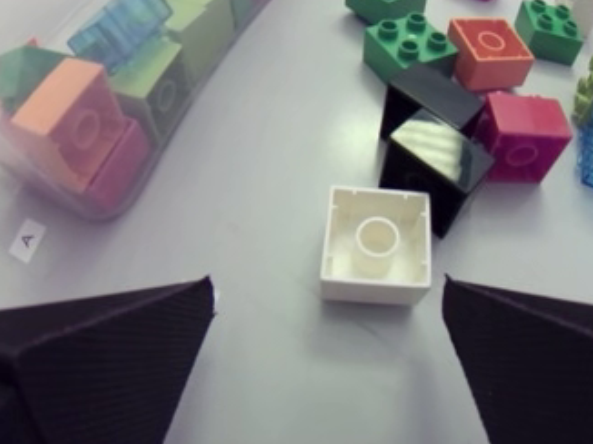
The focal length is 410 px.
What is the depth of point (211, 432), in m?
0.107
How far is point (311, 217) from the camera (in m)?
0.148
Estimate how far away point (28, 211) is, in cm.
14.7
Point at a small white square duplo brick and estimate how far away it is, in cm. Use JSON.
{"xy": [377, 237], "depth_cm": 12.7}
